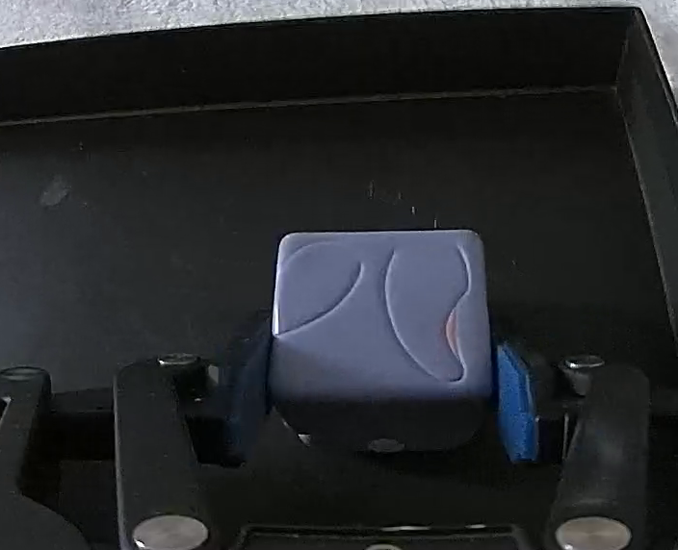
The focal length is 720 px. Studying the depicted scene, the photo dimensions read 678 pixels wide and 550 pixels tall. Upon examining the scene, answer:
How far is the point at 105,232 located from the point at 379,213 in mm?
78

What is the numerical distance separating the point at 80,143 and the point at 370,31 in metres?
0.099

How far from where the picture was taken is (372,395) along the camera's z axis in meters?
0.115

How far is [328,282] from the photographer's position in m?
0.125

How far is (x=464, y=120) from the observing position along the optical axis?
202 mm

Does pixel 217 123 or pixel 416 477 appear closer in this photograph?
pixel 416 477

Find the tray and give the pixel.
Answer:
(673, 138)

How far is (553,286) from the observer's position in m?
0.174

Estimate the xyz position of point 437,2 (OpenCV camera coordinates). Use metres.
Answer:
(0.035, -0.096, 0.239)

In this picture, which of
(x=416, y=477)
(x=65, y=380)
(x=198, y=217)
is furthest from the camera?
(x=198, y=217)

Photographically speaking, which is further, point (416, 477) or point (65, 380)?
point (65, 380)

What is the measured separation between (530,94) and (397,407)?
0.124 meters

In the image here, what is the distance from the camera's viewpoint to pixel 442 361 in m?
0.116

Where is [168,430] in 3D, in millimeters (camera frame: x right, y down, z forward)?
(-20, 18, 80)

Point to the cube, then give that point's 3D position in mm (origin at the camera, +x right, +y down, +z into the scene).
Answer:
(379,326), at (7, 9, 120)

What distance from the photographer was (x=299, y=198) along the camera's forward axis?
0.196 m

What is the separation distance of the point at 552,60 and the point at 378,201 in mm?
66

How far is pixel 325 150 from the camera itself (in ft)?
0.665

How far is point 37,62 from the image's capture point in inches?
8.01
